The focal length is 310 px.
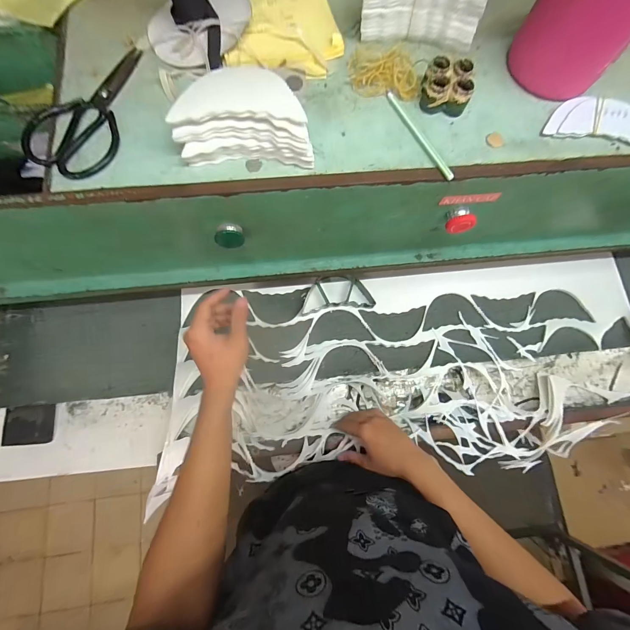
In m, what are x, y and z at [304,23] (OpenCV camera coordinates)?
(-0.014, -0.384, 0.412)

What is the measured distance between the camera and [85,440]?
1.920ft

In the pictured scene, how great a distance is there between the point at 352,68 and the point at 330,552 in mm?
531

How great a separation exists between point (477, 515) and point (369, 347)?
300 millimetres

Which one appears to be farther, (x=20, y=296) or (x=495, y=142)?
(x=20, y=296)

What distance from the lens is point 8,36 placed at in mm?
420

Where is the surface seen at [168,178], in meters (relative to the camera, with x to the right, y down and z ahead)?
(-0.166, -0.154, 0.353)

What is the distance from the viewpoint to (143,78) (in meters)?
0.381

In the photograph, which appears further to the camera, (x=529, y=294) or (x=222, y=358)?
(x=529, y=294)

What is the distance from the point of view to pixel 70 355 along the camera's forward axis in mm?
588

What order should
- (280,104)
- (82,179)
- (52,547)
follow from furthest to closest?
1. (52,547)
2. (82,179)
3. (280,104)

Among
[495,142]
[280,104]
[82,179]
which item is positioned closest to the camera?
[280,104]

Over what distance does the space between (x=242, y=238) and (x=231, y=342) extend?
5.59 inches

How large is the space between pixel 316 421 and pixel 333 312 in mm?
213

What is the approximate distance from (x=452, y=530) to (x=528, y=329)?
0.433m

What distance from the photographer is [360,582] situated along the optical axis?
0.810 ft

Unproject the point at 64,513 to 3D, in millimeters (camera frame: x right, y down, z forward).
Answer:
(-1200, 951, 1495)

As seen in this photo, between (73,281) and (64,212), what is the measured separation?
0.197m

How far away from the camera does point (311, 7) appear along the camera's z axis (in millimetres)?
416

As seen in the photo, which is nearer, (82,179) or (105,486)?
(82,179)

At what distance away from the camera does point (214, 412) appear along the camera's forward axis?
0.406 meters

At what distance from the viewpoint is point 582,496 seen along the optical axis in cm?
149.0

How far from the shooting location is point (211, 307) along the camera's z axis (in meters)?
0.435
